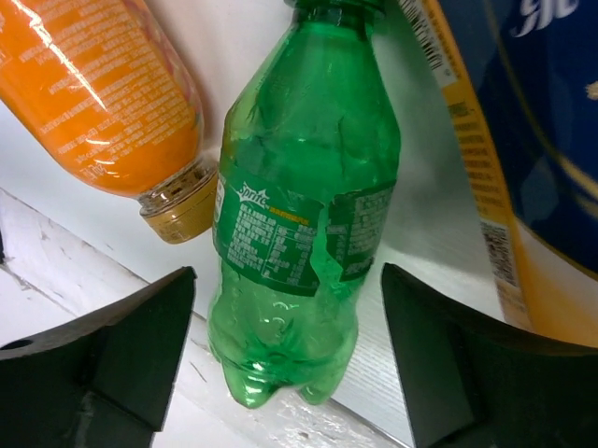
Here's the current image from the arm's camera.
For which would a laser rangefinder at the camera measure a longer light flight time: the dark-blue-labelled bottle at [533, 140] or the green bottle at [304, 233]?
the green bottle
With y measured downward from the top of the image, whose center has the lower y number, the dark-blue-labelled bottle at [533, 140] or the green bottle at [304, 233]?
the dark-blue-labelled bottle
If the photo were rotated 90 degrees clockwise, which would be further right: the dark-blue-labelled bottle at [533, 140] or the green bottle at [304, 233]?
the dark-blue-labelled bottle
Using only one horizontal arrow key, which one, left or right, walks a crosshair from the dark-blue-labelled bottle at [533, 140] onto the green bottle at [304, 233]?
left
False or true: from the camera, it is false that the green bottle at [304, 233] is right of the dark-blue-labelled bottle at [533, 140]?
true
